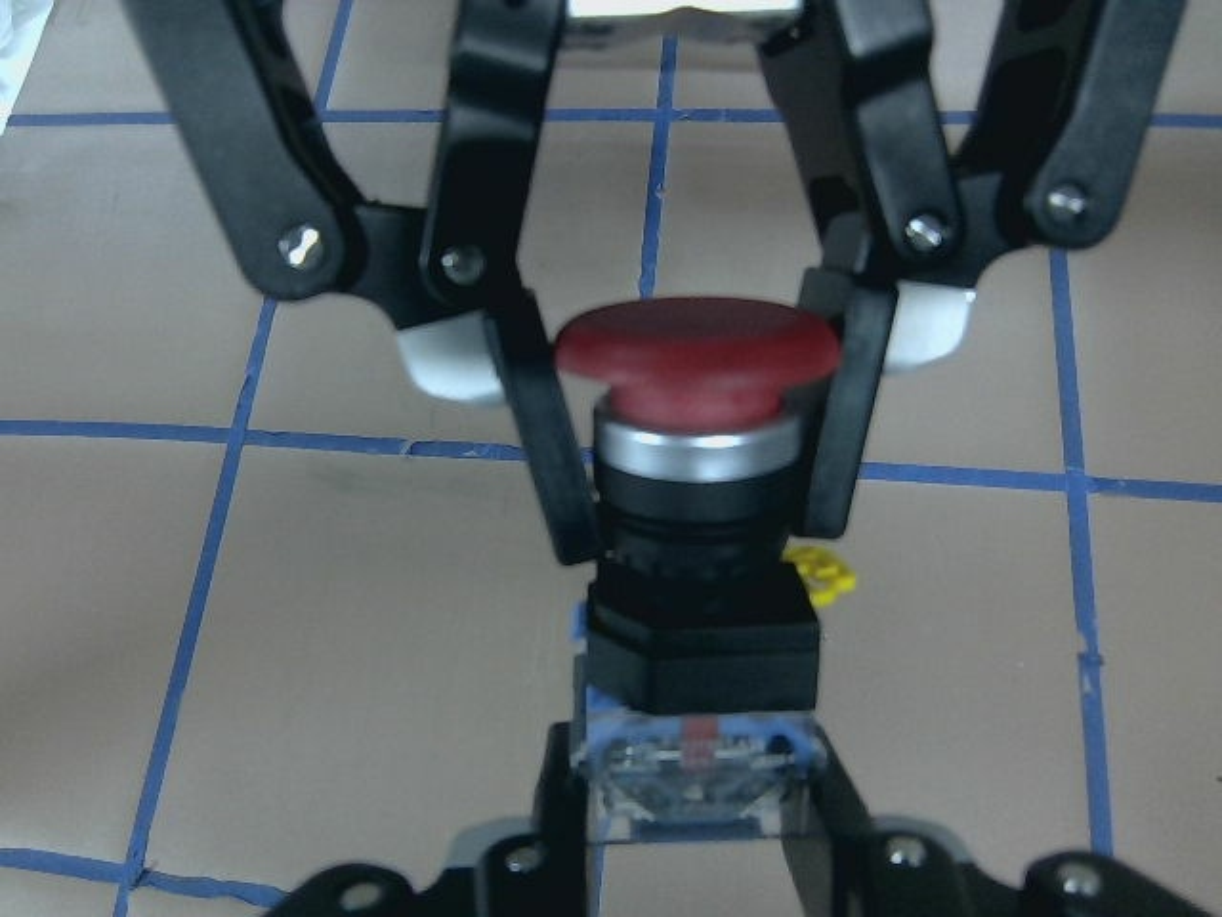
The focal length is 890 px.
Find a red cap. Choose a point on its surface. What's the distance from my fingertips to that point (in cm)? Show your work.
Where the fingertips would meet: at (684, 779), depth ≈ 16.0 cm
Red cap: at (694, 363), depth ≈ 11.8 cm
Ahead = object depth - fingertip depth = 11.8 - 16.0 = -4.2 cm
Right of the fingertips ≈ -0.2 cm
Down from the fingertips ≈ -7.1 cm
Total distance = √(ahead² + right² + down²) = √((-4.2)² + (-0.2)² + (-7.1)²) = 8.3 cm
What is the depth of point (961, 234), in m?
0.120
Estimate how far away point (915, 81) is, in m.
0.112
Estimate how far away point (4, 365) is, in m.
0.566
